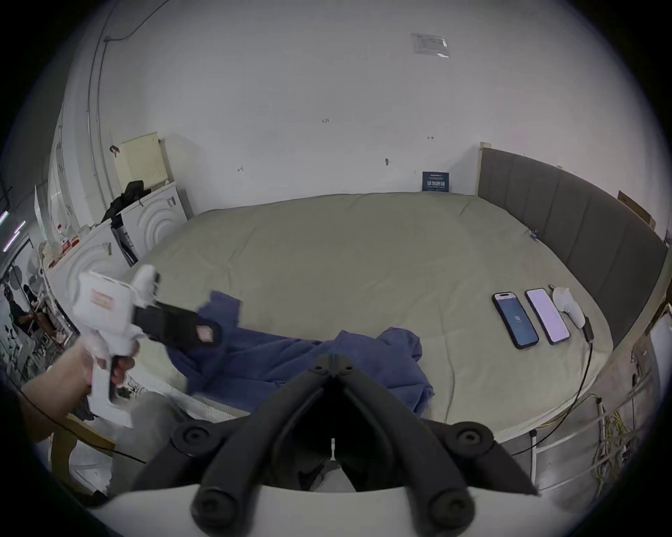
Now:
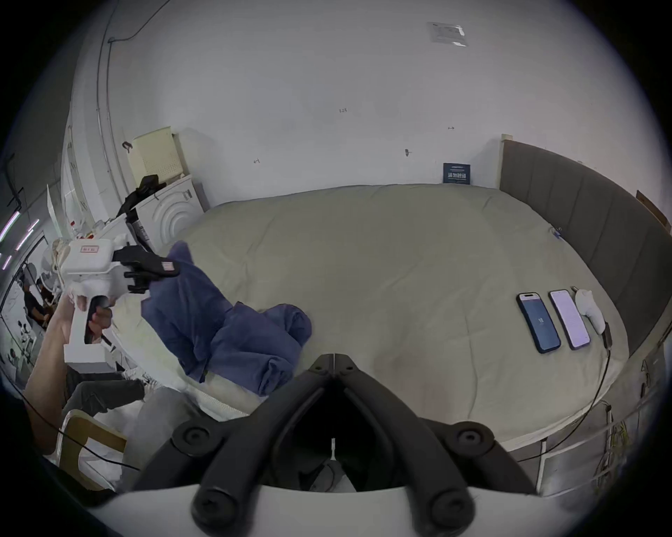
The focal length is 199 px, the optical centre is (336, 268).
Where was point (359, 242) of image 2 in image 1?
[338, 248]
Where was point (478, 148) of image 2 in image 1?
[457, 156]
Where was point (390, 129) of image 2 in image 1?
[371, 139]
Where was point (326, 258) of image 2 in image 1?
[307, 264]
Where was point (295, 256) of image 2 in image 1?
[277, 262]
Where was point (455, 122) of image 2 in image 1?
[434, 132]
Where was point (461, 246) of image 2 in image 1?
[437, 250]
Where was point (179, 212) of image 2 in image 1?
[163, 219]
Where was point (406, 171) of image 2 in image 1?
[386, 180]
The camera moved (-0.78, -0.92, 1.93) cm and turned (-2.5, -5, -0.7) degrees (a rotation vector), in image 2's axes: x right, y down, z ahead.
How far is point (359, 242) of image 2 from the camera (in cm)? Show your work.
In image 1: (338, 248)
Lens distortion: small
Without the rotation = (338, 248) rotated by (2.5, 5, 0.7) degrees = (356, 239)
Shift in x = 356 - 359 = -3 px, too small to triangulate
Depth ≈ 58.8 cm
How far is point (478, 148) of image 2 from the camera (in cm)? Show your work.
In image 1: (457, 156)
Lens distortion: too large to triangulate
Depth ≈ 83.0 cm
